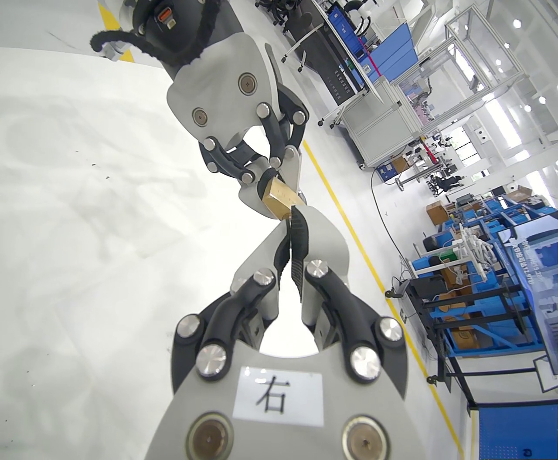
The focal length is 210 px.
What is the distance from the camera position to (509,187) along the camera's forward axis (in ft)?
17.32

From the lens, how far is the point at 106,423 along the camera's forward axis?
0.17 metres

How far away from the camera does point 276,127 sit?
0.13 metres

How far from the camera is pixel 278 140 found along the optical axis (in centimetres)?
13.5

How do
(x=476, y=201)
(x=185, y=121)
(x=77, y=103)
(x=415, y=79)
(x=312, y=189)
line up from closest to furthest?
(x=185, y=121) → (x=77, y=103) → (x=312, y=189) → (x=415, y=79) → (x=476, y=201)

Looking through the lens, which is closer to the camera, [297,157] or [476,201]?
[297,157]

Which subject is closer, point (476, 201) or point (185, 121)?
point (185, 121)

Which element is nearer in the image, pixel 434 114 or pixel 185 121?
pixel 185 121

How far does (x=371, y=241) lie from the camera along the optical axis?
7.730ft

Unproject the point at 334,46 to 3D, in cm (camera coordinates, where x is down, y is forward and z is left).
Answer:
(-226.2, 259.5, -68.8)

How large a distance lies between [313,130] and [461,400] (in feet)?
12.68

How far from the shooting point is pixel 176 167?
0.32 metres

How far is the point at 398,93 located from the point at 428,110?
44.9cm

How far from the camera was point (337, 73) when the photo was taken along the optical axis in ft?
8.69

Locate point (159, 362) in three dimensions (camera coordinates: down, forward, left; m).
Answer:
(0.157, 0.215, 0.135)

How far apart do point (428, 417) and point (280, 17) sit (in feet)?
19.21

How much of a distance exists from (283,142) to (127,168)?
0.820 feet

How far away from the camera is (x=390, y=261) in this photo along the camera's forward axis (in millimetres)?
2490

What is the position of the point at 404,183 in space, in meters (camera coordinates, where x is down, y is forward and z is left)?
(-0.797, 4.459, -2.678)

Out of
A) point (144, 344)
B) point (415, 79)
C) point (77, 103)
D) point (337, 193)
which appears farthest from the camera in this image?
point (415, 79)

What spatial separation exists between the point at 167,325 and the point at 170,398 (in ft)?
0.25

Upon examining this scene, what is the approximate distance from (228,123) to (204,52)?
39mm

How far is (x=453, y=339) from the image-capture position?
2.43 m
